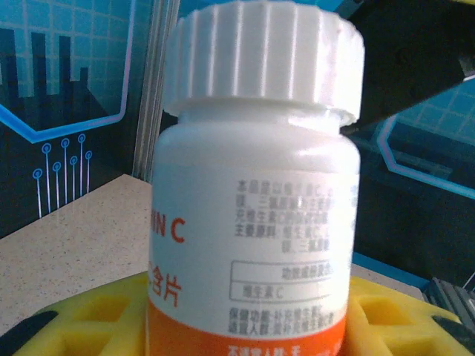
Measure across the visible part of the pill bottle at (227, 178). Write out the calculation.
Real span ≈ 4.0 cm
Edge pixels: (152, 176), (358, 184)
Span in the image = sqrt((358 - 152)^2 + (184 - 176)^2) = 206 px
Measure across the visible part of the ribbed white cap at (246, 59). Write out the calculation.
Real span ≈ 4.0 cm
Edge pixels: (165, 55), (363, 66)
Span in the image = sqrt((363 - 165)^2 + (66 - 55)^2) = 198 px
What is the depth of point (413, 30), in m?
0.105
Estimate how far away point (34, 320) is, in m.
0.060
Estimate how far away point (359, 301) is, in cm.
7.0
